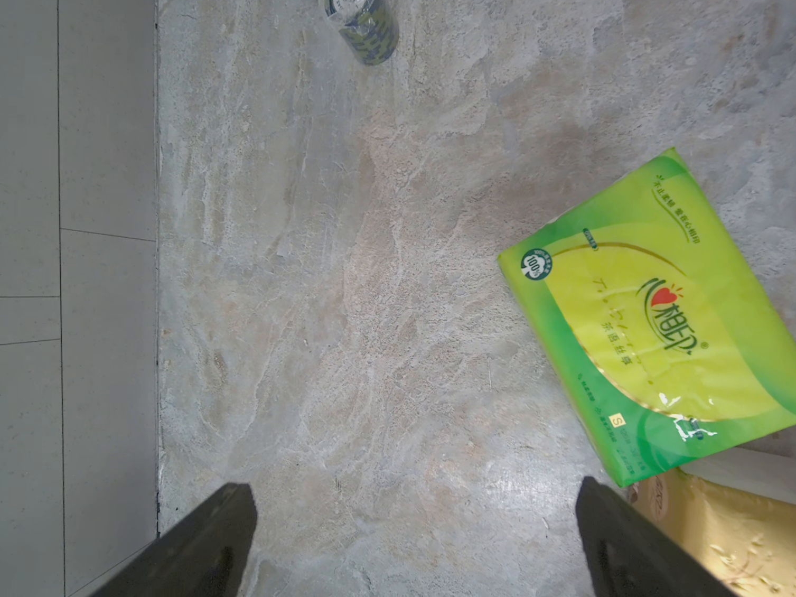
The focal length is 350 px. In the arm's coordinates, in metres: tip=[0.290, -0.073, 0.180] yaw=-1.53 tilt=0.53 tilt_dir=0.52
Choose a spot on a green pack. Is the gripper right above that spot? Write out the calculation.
Green pack: at (686, 373)
Spot straight below the gripper: (479, 366)
Offset right in the image ≈ 0.102 m
Offset up in the image ≈ 0.015 m
Image right, in the arm's axes = (cos(yaw), sin(yaw)) = (cos(-1.53), sin(-1.53)) = (0.041, -0.999)
Image up, in the arm's axes = (-sin(yaw), cos(yaw)) = (0.999, 0.041)
Move = offset right × image right + offset up × image up = 0.102 × (0.041, -0.999) + 0.015 × (0.999, 0.041) = (0.019, -0.101) m
Goal = tip + move = (0.290, -0.073) + (0.019, -0.101) = (0.309, -0.174) m
Length of the move = √(0.019² + (-0.101)²) = 0.103 m
Lined up (within 0.02 m)? 0.103 ≥ 0.02, so no
